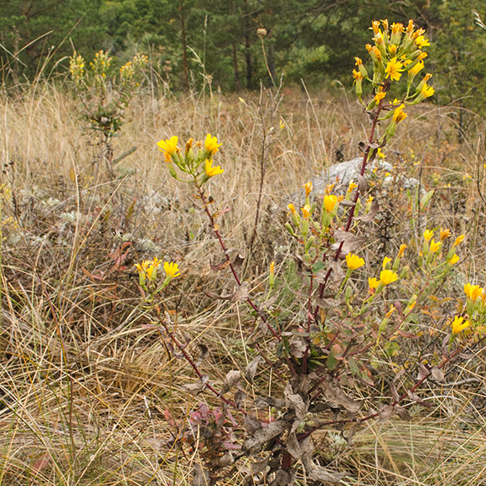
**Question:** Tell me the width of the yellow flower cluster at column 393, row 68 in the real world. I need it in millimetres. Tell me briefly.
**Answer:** Approximately 70 mm.

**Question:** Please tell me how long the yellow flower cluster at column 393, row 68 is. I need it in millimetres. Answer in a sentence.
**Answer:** It's about 109 mm long.

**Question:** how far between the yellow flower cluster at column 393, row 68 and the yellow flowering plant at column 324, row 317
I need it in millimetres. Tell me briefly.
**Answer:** roughly 240 mm

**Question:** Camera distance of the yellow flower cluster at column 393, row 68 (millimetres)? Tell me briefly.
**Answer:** Around 623 mm.

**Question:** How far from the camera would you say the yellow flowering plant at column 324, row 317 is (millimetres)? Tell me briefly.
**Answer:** Looks like 659 mm.

